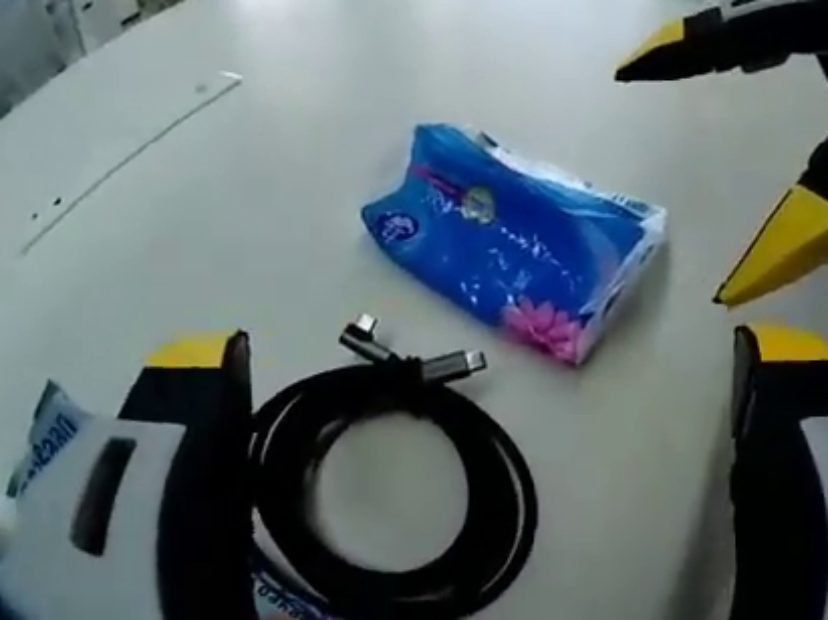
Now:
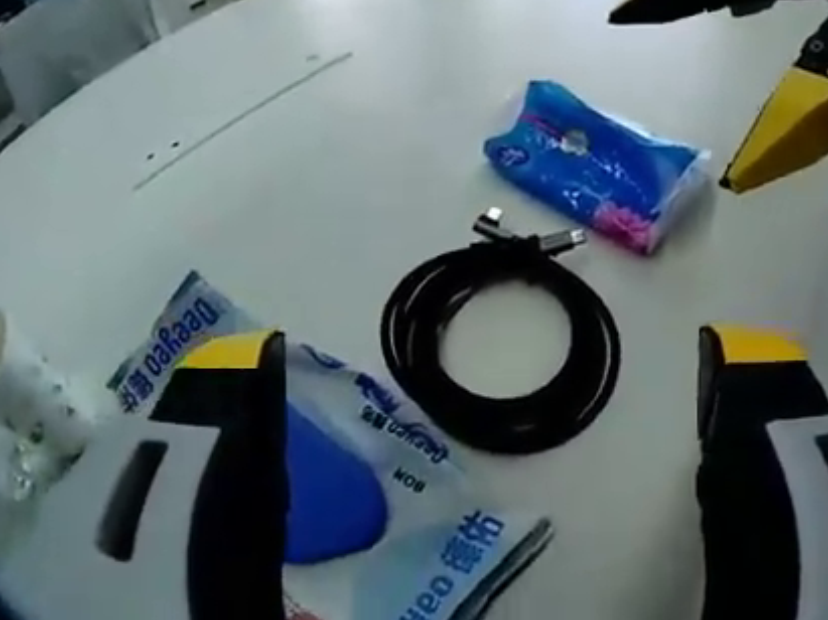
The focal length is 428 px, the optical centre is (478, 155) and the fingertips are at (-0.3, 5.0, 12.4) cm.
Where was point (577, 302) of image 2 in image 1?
[475, 448]
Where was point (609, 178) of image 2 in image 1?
[524, 256]
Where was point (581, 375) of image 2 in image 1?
[484, 539]
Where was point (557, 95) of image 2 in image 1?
[452, 143]
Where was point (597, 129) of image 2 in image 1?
[506, 189]
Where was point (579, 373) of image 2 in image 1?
[481, 538]
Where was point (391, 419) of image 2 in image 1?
[261, 581]
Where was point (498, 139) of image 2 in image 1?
[379, 204]
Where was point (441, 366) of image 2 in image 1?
[311, 524]
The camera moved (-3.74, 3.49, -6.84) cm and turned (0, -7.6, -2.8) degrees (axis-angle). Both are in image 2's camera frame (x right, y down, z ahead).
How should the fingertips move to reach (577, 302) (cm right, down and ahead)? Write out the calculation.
In image 1: (475, 448)
Lens distortion: too large to triangulate
Depth by eye ≈ 19.8 cm
Right of the camera ≈ 4.8 cm
Down from the camera ≈ 7.3 cm
From the fingertips = (right, down, depth) − fingertips = (4.8, 7.3, 19.8) − (-0.3, 5.0, 12.4) = (5.1, 2.3, 7.4) cm
Between the fingers? no
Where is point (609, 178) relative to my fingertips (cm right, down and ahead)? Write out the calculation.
In image 1: (524, 256)
Lens distortion: small
Corrected for the turn = (524, 256) rotated by (0, 7.6, 2.8) degrees = (577, 262)
Shift in y = 262 − 178 = 84 px
Pixels from centre = 262 − 155 = 107 px
Depth = (focal length × move down − pixels from centre × move ahead) ÷ shift = (428 × 3.49 − 107 × (-6.84)) ÷ 84 = (1493.72 − (-731.88)) ÷ 84 = 2225.6 ÷ 84 = 26.5 cm
Right of the camera ≈ 8.3 cm
Down from the camera ≈ 1.4 cm
From the fingertips = (right, down, depth) − fingertips = (8.3, 1.4, 26.5) − (-0.3, 5.0, 12.4) = (8.6, -3.6, 14.1) cm
Between the fingers? no
